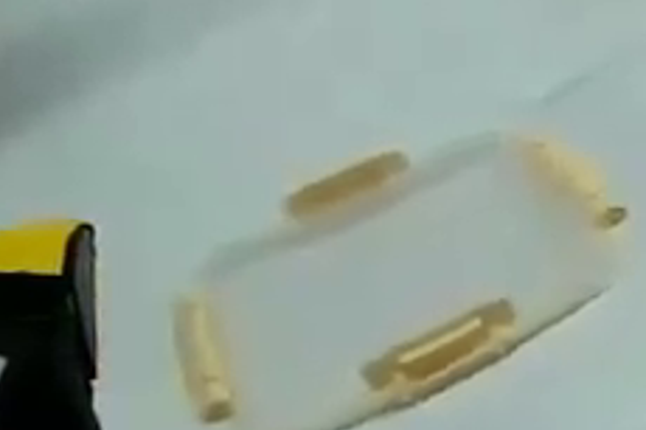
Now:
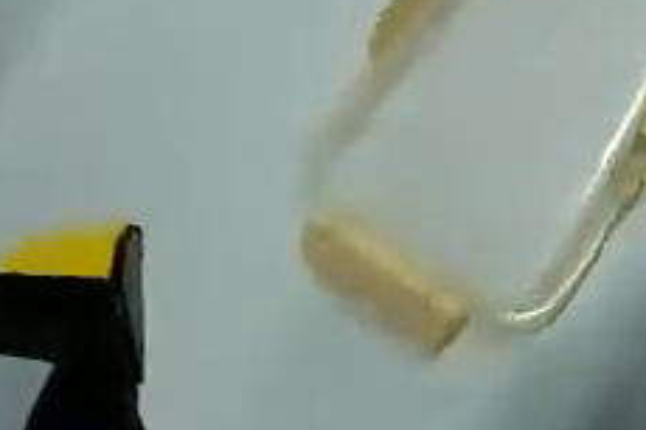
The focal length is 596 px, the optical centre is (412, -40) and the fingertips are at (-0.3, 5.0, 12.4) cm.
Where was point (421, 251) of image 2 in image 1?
[238, 355]
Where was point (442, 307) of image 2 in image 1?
[214, 390]
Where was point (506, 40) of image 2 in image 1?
[390, 253]
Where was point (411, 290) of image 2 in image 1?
[204, 370]
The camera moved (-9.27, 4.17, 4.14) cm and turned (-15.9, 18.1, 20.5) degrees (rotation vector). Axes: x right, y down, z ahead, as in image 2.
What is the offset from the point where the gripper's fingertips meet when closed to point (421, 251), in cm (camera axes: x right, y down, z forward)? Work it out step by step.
Same point in image 1: (238, 355)
Lens distortion: noticeable, but triangulation still works here
Corrected for the turn = (238, 355) rotated by (15.9, -18.1, -20.5) degrees = (179, 243)
Shift in x = 179 − 421 = -242 px
Pixels from centre = 179 − 412 = -233 px
Depth = (focal length × move right − pixels from centre × move ahead) / shift = (596 × (-9.27) − (-233) × 4.14) / (-242) = (-5524.92 − (-964.62)) / (-242) = -4560.3 / (-242) = 18.8 cm
Right of the camera ≈ 0.3 cm
Down from the camera ≈ 10.0 cm
Offset = (right, down, depth) − fingertips = (0.3, 10.0, 18.8) − (-0.3, 5.0, 12.4) = (0.6, 5.0, 6.4) cm
Between the fingers? no
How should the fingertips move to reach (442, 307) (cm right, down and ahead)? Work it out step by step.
Same point in image 1: (214, 390)
Lens distortion: noticeable, but triangulation still works here
Corrected for the turn = (214, 390) rotated by (15.9, -18.1, -20.5) degrees = (171, 279)
Shift in x = 171 − 442 = -271 px
Pixels from centre = 171 − 412 = -241 px
Depth = (focal length × move right − pixels from centre × move ahead) / shift = (596 × (-9.27) − (-241) × 4.14) / (-271) = (-5524.92 − (-997.74)) / (-271) = -4527.18 / (-271) = 16.7 cm
Right of the camera ≈ 1.0 cm
Down from the camera ≈ 11.1 cm
Offset = (right, down, depth) − fingertips = (1.0, 11.1, 16.7) − (-0.3, 5.0, 12.4) = (1.3, 6.1, 4.3) cm
Between the fingers? no
